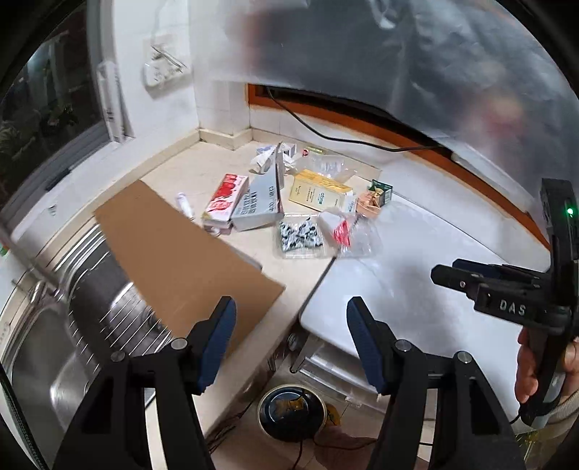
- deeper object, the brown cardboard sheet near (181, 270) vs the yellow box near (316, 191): yellow box
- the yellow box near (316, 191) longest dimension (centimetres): 13.0
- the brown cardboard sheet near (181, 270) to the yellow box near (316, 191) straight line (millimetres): 282
